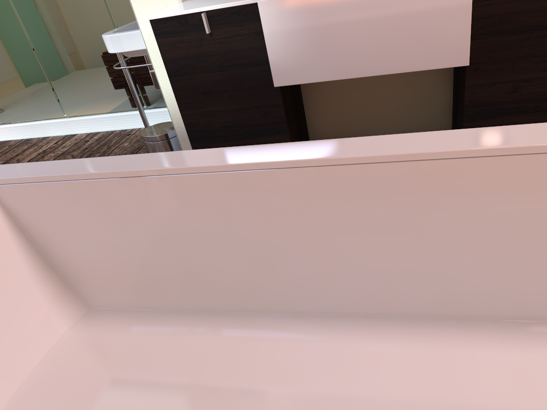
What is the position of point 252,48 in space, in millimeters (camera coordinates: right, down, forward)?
(-73, -609, 1644)

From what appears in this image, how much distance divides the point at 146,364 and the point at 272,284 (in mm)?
321

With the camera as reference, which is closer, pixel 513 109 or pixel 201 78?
pixel 513 109

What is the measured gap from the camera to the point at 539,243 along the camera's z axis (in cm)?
86

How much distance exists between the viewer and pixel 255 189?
930 mm

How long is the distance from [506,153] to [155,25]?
52.3 inches

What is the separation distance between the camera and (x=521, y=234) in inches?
33.9

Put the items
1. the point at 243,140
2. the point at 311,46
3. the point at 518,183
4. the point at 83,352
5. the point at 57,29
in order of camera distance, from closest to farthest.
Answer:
the point at 518,183, the point at 83,352, the point at 311,46, the point at 243,140, the point at 57,29

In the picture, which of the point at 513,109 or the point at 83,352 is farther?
the point at 513,109

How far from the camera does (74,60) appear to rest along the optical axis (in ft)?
11.0

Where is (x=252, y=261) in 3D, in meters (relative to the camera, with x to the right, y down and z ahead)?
(-0.05, 0.08, 1.04)

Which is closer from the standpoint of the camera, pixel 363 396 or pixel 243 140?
pixel 363 396

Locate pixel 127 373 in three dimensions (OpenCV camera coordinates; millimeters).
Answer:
(-310, 319, 1009)

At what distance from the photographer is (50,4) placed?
10.3ft

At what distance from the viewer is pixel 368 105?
2.06 m

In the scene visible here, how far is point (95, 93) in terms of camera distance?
3.47 m

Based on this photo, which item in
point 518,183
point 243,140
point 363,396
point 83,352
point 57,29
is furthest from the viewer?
point 57,29

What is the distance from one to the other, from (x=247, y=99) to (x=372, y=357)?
1.13m

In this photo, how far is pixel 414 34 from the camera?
1440mm

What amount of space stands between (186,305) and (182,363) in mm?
171

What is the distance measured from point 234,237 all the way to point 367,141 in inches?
13.5

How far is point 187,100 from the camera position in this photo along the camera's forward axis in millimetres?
1807

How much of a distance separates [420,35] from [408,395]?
42.5 inches
